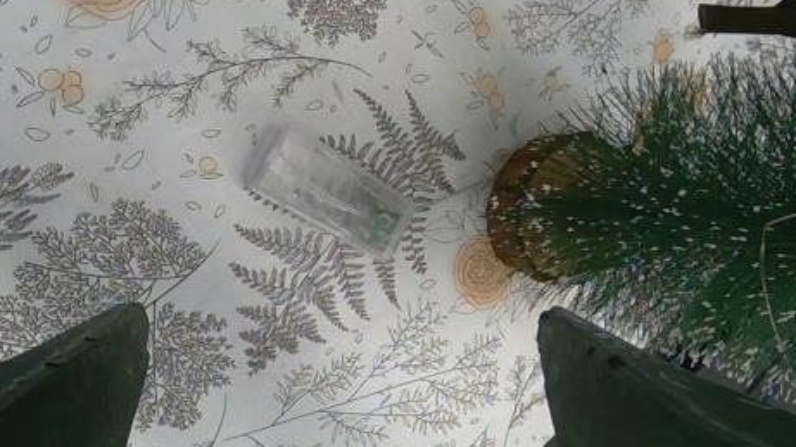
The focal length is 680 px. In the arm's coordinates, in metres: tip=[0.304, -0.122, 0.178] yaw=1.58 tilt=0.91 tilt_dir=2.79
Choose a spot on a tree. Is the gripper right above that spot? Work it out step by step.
Tree: pixel (760, 213)
Going straight down, the gripper lands at: (191, 267)
Error right in the picture ≈ 0.122 m
Error up in the picture ≈ 0.026 m
Picture right, in the arm's axes = (cos(yaw), sin(yaw)) = (cos(1.58), sin(1.58)) = (-0.009, 1.000)
Picture up, in the arm's axes = (-sin(yaw), cos(yaw)) = (-1.000, -0.009)
Move = error right × picture right + error up × picture up = 0.122 × (-0.009, 1.000) + 0.026 × (-1.000, -0.009) = (-0.027, 0.122) m
Goal = tip + move = (0.304, -0.122) + (-0.027, 0.122) = (0.277, 0.000) m
Length of the move = √((-0.027)² + 0.122²) = 0.125 m
Lined up (within 0.02 m)? 0.125 ≥ 0.02, so no
